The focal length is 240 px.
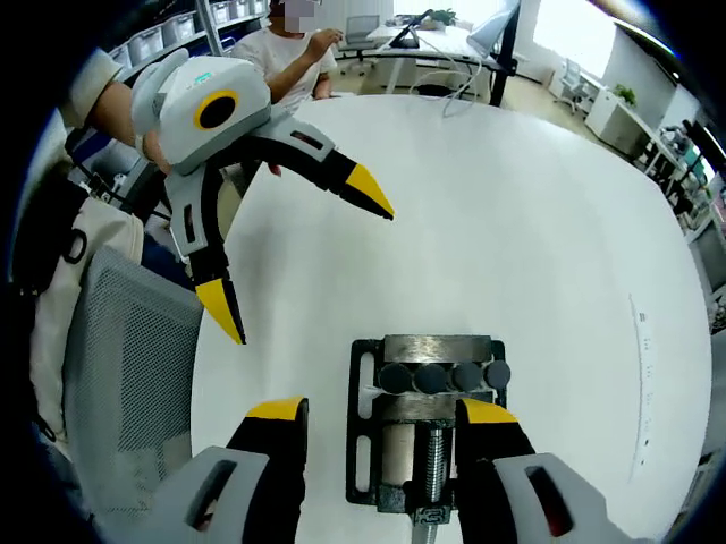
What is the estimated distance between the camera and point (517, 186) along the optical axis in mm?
277

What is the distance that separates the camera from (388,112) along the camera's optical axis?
364 mm

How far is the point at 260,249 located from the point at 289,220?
5.0cm

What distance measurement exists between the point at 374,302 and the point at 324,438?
0.13 m

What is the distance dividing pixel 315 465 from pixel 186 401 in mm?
193

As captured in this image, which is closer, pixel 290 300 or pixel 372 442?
pixel 372 442

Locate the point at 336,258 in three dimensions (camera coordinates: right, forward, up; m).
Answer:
(-0.040, 0.245, 0.030)

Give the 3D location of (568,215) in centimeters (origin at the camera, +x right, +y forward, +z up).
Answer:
(28.4, 25.6, 10.5)

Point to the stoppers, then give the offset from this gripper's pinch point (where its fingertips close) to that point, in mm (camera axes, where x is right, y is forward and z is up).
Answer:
[444,376], offset (38, 9, 8)

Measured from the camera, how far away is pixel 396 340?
0.545 feet

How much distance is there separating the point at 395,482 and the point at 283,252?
0.25 metres

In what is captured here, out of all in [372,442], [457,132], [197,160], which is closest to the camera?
[197,160]

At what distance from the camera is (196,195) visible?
12.1 cm

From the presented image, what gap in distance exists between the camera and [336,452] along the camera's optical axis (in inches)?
6.74

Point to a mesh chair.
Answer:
[126,363]

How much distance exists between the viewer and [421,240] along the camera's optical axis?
24.8cm

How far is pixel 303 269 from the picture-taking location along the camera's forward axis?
242mm

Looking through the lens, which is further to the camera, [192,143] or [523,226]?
[523,226]

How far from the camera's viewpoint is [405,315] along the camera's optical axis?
0.714 feet

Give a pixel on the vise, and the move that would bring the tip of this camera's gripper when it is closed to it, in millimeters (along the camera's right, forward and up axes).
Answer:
(363,448), offset (-14, 46, -74)
